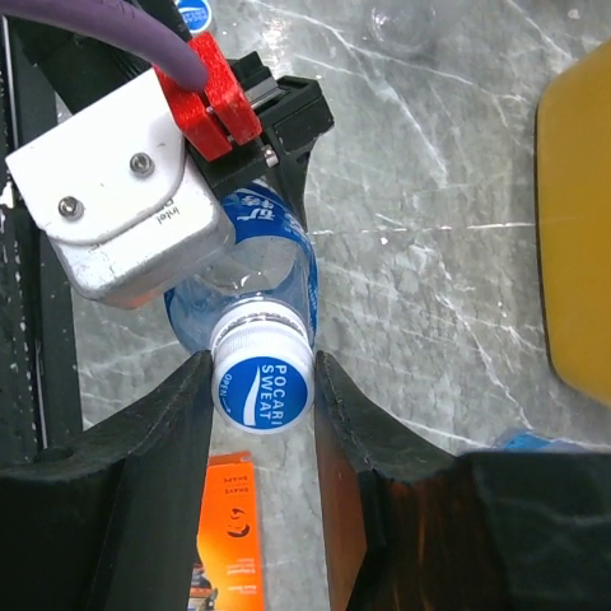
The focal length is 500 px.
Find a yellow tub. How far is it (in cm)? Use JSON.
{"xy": [583, 115], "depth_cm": 35.7}
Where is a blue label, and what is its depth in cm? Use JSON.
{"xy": [261, 393], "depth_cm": 13.4}
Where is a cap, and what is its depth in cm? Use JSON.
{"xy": [261, 346], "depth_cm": 13.4}
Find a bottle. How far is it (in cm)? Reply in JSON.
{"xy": [247, 311], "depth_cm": 15.0}
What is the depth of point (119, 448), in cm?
7.8
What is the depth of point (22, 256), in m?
0.383
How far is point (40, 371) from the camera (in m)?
0.396
